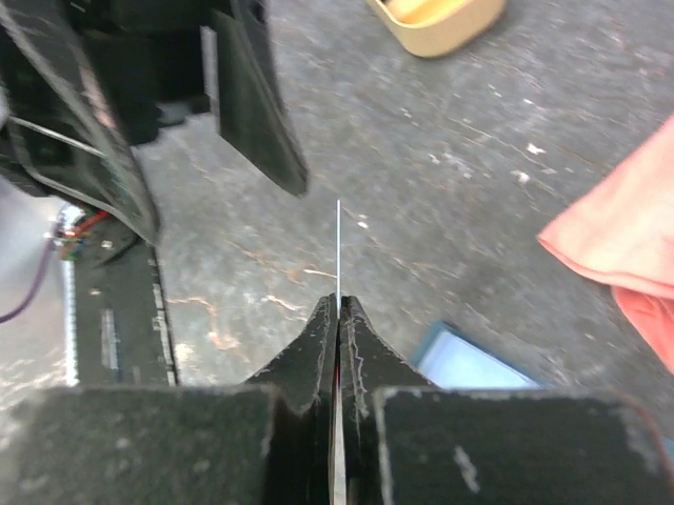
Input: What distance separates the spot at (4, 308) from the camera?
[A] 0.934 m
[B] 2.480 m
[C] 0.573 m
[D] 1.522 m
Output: [C]
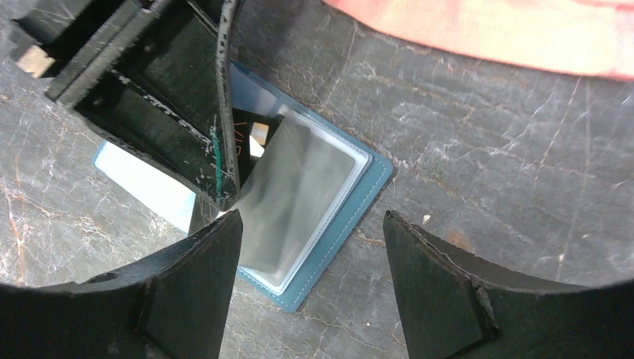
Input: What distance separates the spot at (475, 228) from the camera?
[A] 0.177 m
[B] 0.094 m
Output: [A]
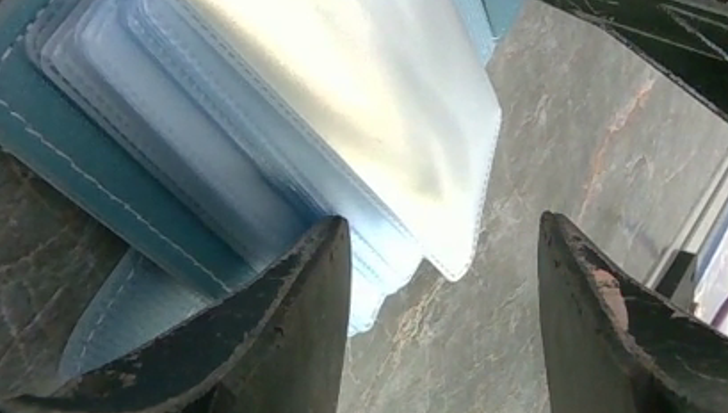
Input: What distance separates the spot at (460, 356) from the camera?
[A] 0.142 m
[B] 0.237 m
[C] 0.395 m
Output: [B]
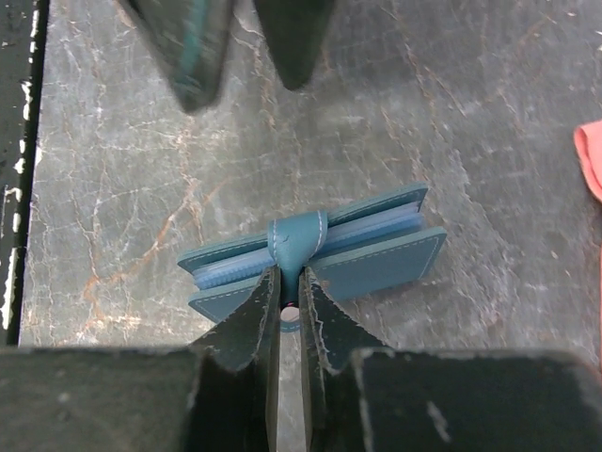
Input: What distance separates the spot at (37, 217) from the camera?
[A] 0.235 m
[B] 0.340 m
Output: [A]
